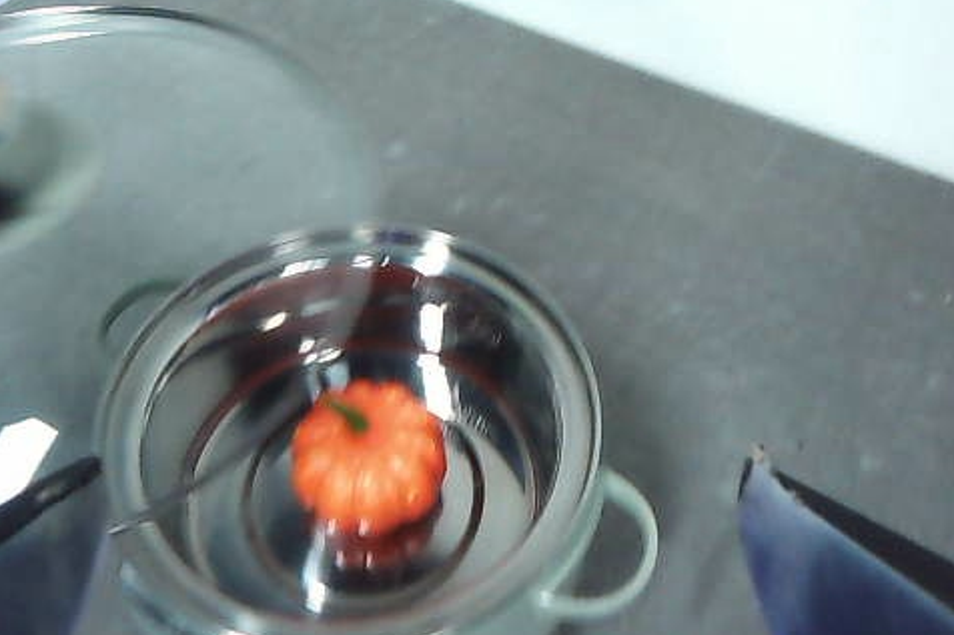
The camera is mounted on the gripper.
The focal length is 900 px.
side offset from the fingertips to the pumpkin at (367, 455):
left by 1.1 inches
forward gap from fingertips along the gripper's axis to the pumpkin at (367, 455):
10.7 inches
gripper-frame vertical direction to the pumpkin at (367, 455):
down
